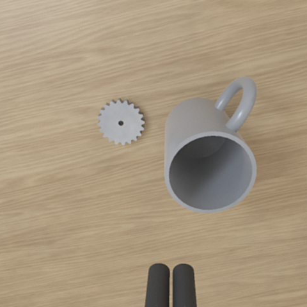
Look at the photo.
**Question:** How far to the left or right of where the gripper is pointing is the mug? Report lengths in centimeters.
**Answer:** 3.7 cm to the right

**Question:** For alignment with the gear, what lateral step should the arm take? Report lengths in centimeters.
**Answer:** 4.6 cm to the left

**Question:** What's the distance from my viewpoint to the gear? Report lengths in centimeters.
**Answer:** roughly 28.5 cm

